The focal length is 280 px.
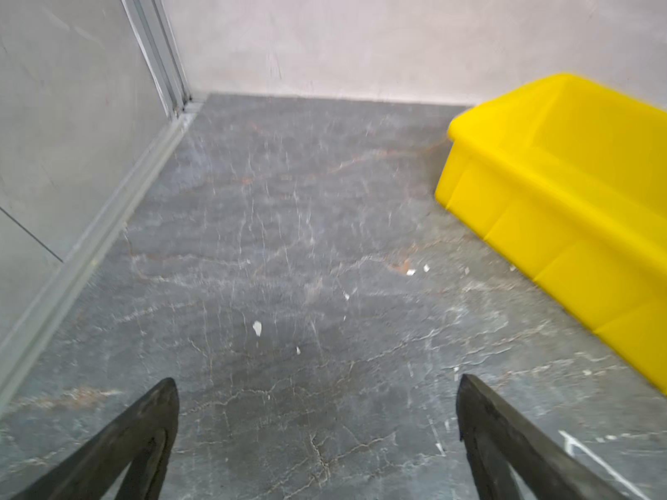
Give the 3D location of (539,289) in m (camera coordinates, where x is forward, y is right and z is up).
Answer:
(0.234, 0.163, -0.029)

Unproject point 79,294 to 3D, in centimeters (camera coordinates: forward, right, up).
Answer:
(21.7, -20.7, -3.3)

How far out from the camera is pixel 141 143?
1.178ft

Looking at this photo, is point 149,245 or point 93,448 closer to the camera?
point 93,448

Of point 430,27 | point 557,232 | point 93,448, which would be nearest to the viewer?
point 93,448

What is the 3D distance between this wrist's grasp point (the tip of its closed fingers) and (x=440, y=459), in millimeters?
118

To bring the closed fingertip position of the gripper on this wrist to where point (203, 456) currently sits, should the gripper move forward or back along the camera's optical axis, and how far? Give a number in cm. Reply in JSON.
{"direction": "forward", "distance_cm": 6.7}

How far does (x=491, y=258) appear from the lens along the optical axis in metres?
0.25

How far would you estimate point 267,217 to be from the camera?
26.7 cm

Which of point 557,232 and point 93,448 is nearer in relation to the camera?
point 93,448

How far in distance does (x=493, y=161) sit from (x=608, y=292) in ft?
0.36

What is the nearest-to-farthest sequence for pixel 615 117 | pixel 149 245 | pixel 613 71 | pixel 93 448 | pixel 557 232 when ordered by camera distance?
pixel 93 448, pixel 557 232, pixel 149 245, pixel 615 117, pixel 613 71

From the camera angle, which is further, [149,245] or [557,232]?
[149,245]

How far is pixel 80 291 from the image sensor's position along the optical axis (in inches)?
8.59

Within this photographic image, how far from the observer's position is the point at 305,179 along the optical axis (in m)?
0.30

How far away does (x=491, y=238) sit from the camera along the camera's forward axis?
253 mm

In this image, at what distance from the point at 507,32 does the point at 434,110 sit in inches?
4.76

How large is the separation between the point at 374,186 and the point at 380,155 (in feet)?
0.17

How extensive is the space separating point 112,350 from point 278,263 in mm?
131

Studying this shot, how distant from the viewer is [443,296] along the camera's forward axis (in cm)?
22.6

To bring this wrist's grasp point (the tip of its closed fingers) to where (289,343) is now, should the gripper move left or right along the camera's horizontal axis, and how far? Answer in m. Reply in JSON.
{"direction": "left", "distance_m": 0.026}

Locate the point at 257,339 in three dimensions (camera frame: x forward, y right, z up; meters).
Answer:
(0.201, -0.055, -0.060)

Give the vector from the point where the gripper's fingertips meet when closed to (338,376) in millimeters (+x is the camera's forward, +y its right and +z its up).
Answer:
(95, 9, -31)

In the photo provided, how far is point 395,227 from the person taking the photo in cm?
26.5

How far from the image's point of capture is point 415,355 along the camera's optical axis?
0.656ft

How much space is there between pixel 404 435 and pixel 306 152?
0.27 meters

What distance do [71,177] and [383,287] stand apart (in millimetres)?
328
